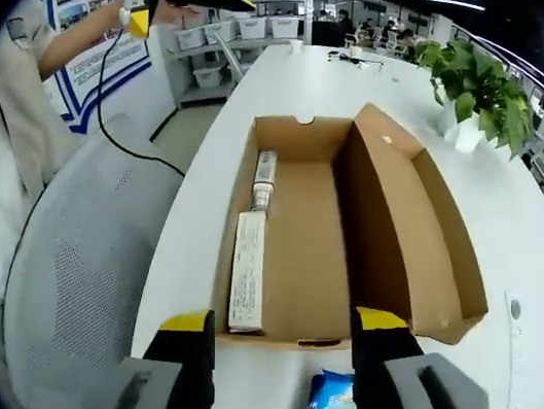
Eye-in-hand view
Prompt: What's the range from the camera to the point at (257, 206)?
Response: Approximately 28.6 cm.

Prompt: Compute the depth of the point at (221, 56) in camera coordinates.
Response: The depth is 242.1 cm.

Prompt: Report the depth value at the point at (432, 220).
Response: Somewhere near 25.3 cm.

